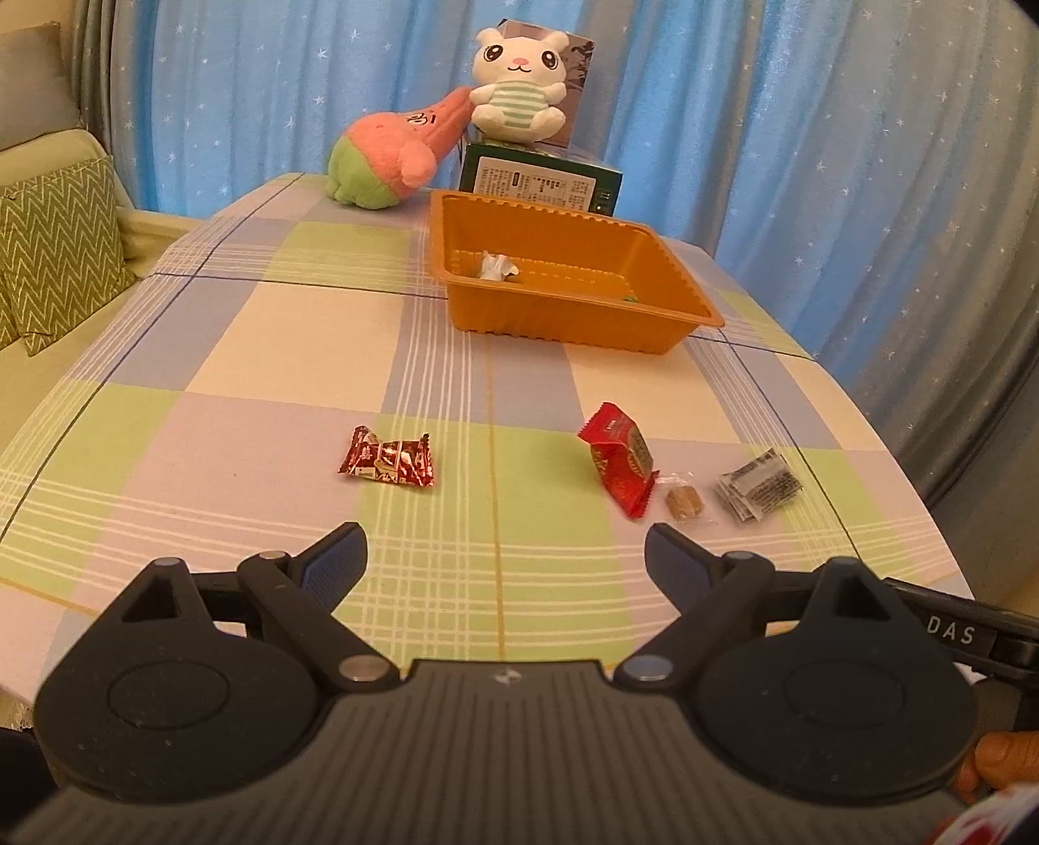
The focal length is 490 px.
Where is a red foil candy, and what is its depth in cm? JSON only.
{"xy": [387, 458], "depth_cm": 27.2}
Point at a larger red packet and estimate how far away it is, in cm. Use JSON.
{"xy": [622, 461], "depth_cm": 29.0}
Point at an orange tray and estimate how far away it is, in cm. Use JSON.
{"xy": [571, 322], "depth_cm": 41.4}
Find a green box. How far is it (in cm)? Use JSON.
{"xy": [539, 182], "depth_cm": 55.8}
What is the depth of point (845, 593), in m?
0.074
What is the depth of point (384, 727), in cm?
4.8
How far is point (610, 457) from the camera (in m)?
0.292
